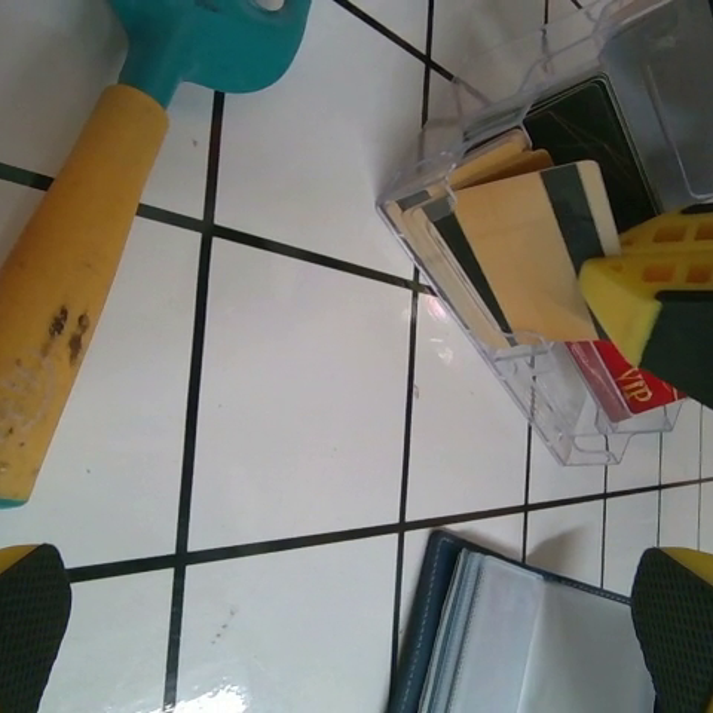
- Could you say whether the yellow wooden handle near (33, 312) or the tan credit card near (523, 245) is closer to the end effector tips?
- the yellow wooden handle
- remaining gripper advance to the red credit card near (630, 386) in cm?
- 19.7 centimeters
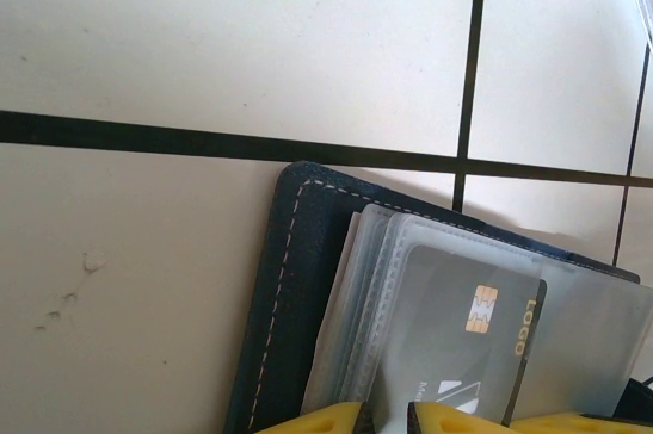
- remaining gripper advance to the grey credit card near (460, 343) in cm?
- 1.8 centimeters
